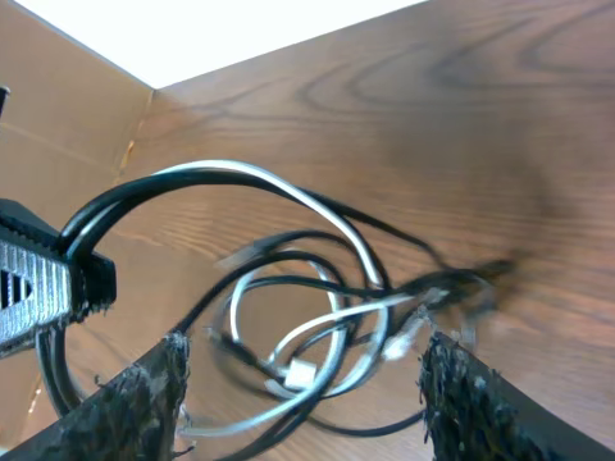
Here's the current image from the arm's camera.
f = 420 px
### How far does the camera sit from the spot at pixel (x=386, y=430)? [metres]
Around 0.354 metres.

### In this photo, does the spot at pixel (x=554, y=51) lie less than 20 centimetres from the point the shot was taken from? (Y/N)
N.

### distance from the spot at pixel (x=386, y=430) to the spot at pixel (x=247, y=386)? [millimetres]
Around 176 millimetres.

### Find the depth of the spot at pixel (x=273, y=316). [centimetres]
Around 47.7 centimetres.

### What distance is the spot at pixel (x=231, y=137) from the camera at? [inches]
Around 26.0 inches.

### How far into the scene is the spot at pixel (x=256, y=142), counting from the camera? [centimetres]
Around 61.1 centimetres.

